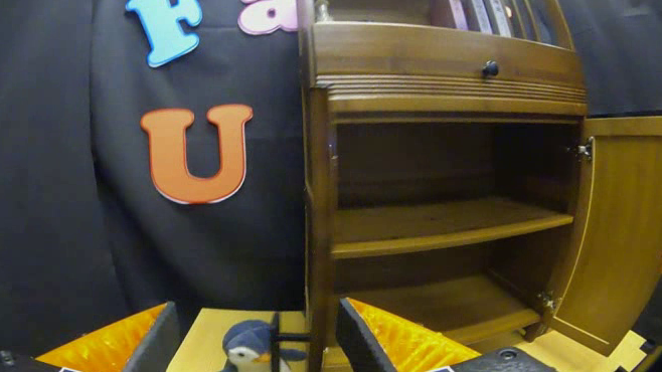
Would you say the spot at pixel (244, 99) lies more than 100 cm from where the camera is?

No.

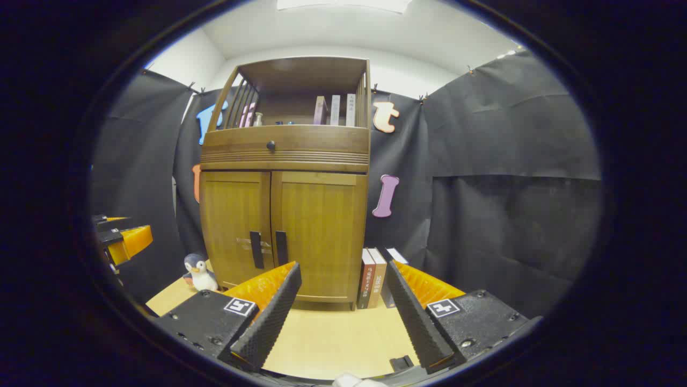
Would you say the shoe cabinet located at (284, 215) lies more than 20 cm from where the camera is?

Yes.

